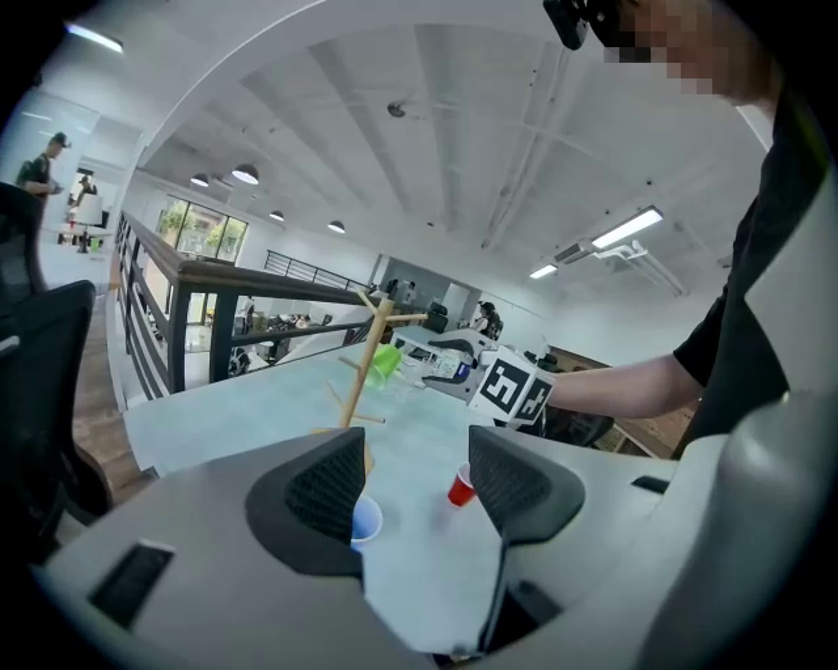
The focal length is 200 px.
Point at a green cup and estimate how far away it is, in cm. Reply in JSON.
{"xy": [388, 356], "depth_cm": 38.3}
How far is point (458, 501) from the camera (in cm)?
34.2
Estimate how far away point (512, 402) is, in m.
0.20
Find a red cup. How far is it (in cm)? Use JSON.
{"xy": [461, 492], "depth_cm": 34.0}
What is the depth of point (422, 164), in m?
3.16
